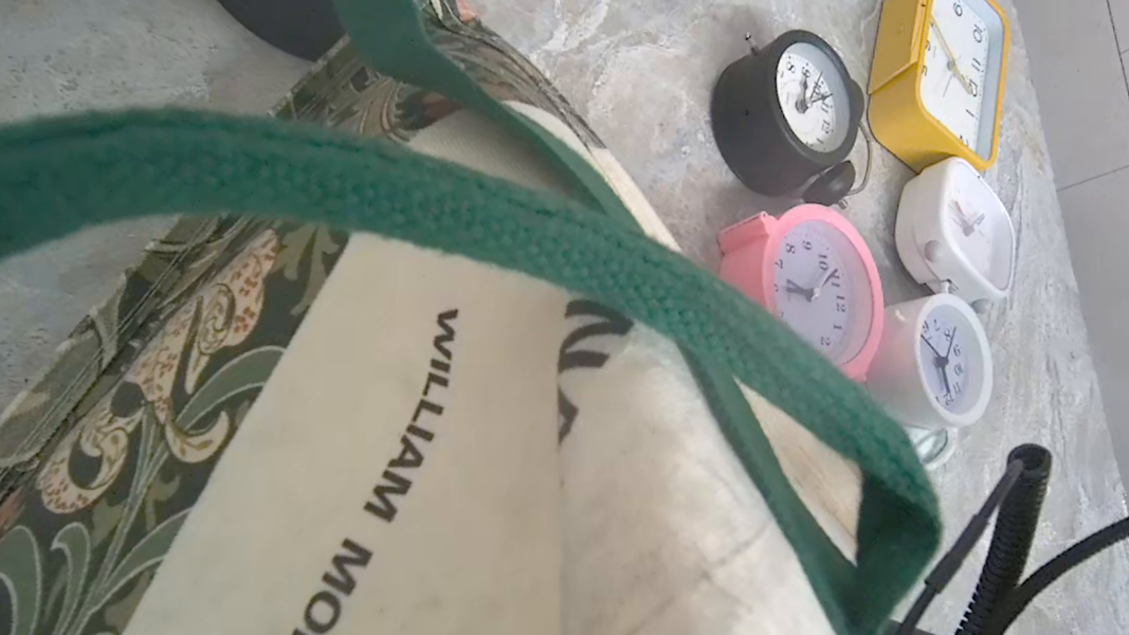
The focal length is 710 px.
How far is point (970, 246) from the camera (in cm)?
51.9
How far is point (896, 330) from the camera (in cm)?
47.5
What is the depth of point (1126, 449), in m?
0.68
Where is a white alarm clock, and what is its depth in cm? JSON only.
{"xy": [934, 363], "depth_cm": 48.9}
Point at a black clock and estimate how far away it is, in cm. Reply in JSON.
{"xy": [786, 94], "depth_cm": 43.9}
